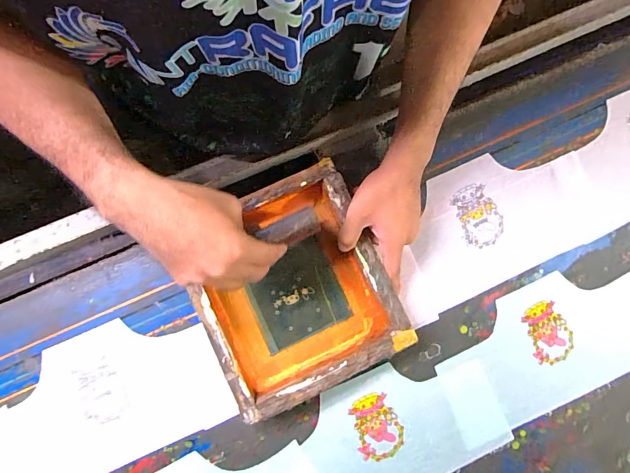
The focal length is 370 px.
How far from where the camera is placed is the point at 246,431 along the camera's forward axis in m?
0.46

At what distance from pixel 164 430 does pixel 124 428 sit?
4.6 cm

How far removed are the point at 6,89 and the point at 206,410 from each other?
38.8 centimetres

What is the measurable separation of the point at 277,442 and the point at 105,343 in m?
0.24

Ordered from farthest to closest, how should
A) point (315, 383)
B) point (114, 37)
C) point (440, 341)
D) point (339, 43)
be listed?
point (440, 341) > point (315, 383) > point (339, 43) > point (114, 37)

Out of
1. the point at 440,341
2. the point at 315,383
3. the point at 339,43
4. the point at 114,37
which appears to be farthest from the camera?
the point at 440,341

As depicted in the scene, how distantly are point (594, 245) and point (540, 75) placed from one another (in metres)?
0.25

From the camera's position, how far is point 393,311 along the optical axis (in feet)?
1.45

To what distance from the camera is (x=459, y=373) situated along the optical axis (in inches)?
19.19

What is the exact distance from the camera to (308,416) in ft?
1.54

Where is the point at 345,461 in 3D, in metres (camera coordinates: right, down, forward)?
(0.039, 0.286, 0.467)

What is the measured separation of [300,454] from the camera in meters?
0.46

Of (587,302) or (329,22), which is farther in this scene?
(587,302)

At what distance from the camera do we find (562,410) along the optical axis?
0.50 meters

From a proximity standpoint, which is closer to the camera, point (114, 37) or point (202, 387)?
point (114, 37)

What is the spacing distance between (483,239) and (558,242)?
108 mm

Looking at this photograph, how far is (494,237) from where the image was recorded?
49.8 cm

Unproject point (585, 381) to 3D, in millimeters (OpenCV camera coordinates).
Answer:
(368, 196, 500)

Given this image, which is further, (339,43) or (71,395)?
(71,395)

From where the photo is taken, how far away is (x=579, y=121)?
0.52m

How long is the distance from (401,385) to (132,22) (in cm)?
47.5

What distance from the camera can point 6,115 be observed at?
305 mm

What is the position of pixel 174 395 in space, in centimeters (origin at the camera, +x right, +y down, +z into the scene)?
(-17.4, 19.6, 45.5)
